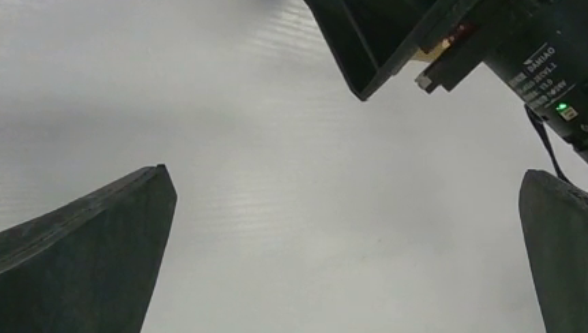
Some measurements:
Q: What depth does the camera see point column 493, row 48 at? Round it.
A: 0.23 metres
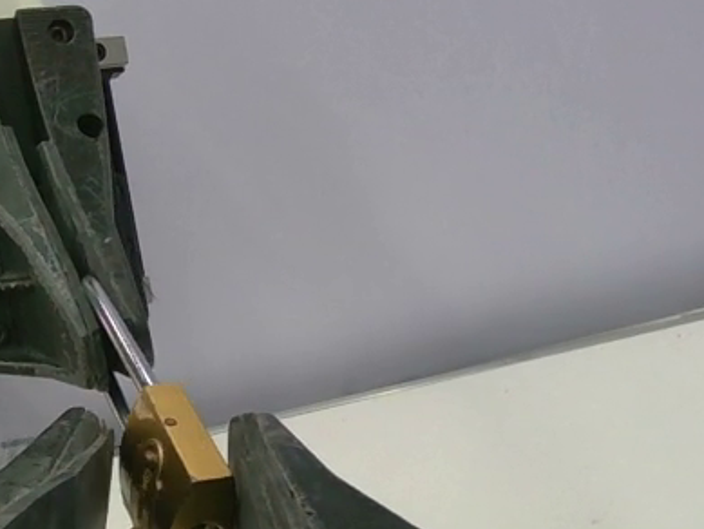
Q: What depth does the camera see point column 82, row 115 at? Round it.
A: 0.22 metres
